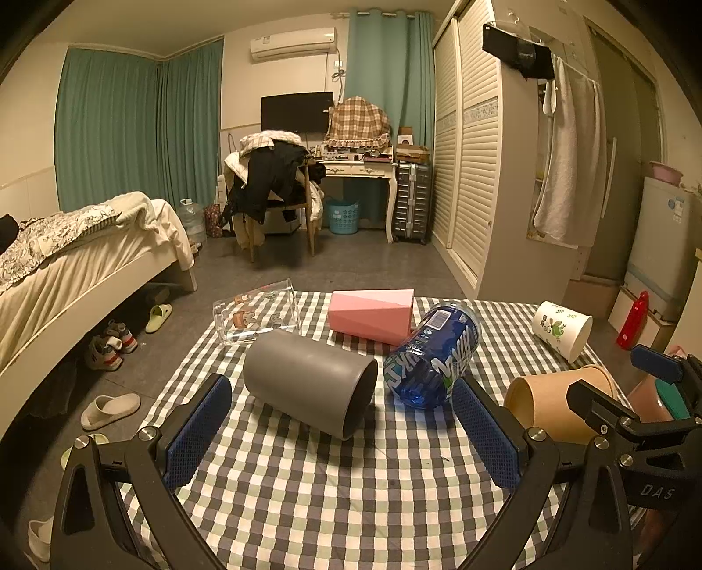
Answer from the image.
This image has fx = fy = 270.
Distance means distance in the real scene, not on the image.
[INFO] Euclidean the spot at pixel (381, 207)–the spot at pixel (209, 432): 2599 millimeters
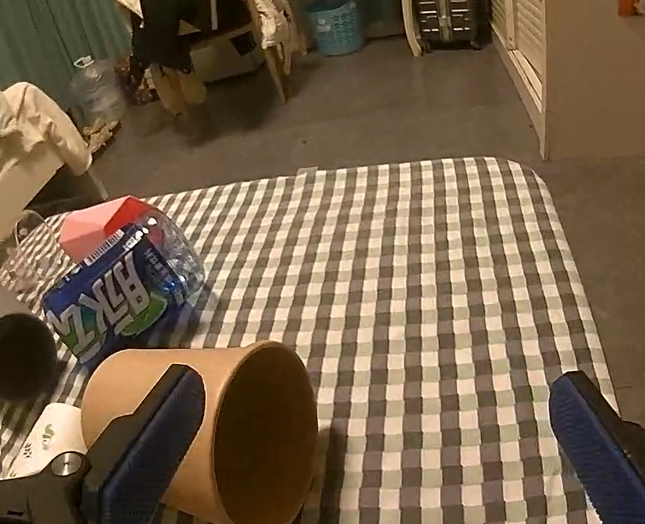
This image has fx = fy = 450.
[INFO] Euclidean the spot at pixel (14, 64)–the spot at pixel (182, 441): 3663 millimeters
